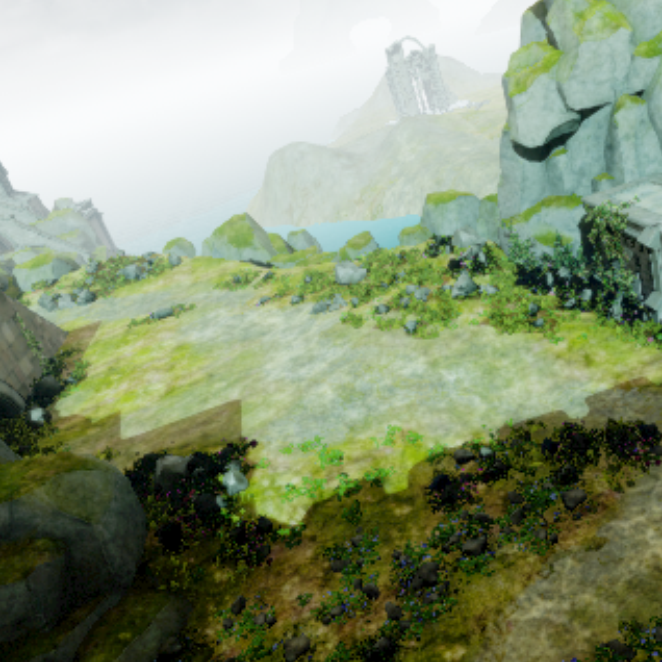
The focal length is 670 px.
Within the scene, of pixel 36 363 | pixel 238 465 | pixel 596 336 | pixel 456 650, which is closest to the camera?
pixel 456 650

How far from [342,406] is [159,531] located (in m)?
6.96

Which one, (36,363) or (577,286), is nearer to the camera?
(577,286)

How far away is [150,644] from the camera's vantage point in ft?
57.1

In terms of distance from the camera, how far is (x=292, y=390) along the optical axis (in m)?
25.2

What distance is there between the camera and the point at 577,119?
27.2 m

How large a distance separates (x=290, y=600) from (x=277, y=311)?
1816cm

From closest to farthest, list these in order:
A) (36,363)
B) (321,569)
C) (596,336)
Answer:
(321,569)
(596,336)
(36,363)

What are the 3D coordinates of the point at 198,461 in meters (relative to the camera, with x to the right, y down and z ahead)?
(-3.90, 4.06, 21.76)

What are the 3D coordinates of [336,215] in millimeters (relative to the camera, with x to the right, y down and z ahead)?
(1189, -13362, 77865)

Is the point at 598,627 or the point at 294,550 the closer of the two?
the point at 598,627

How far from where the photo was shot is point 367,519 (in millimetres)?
18809

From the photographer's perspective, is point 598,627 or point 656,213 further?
point 656,213

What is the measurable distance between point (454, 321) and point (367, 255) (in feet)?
37.0

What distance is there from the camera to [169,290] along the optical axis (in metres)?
43.6

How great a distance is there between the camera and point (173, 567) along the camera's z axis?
1927cm

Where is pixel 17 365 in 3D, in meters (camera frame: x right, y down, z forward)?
(-14.10, 1.59, 33.77)

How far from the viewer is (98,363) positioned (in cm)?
3534

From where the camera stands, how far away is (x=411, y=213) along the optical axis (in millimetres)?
69959

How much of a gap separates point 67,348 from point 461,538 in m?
28.6

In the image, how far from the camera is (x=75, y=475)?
18765 millimetres

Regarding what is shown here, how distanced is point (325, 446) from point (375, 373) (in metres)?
4.15

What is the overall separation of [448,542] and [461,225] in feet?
69.7
